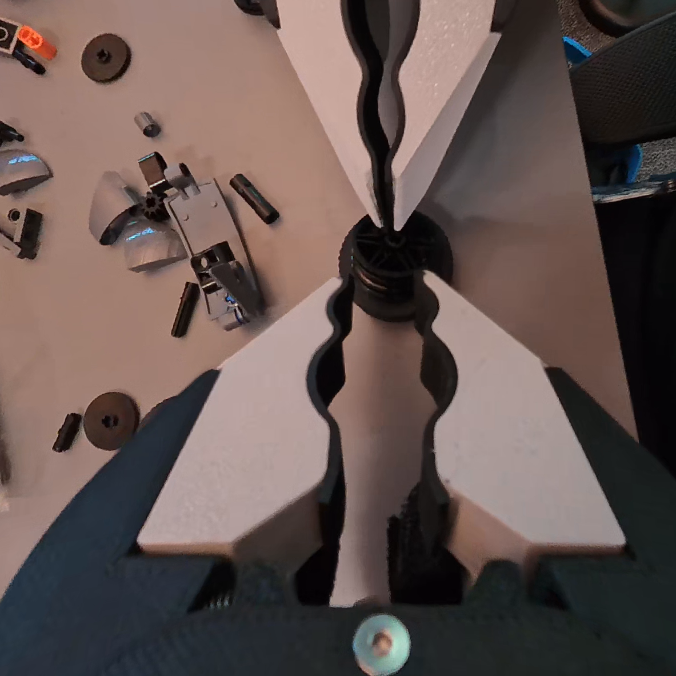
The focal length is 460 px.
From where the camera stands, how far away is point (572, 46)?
0.638 metres

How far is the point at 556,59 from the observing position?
0.172m

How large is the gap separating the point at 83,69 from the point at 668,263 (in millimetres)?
329

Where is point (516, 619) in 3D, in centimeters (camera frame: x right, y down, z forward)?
(2.0, 3.1, 5.0)

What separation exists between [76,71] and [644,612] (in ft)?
0.942

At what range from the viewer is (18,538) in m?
0.213

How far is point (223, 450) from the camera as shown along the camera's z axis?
0.260 ft

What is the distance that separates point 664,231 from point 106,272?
31.6 centimetres

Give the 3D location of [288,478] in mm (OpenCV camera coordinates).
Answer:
(-7, 22, 73)

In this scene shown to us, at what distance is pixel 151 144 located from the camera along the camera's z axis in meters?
0.216

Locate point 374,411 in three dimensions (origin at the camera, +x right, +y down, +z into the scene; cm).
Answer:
(1.6, 2.8, 17.9)

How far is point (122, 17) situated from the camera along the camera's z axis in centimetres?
22.7

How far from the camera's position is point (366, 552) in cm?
17.5

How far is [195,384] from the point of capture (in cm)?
9.4

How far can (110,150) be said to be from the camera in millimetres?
221

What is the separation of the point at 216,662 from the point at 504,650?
3.0cm
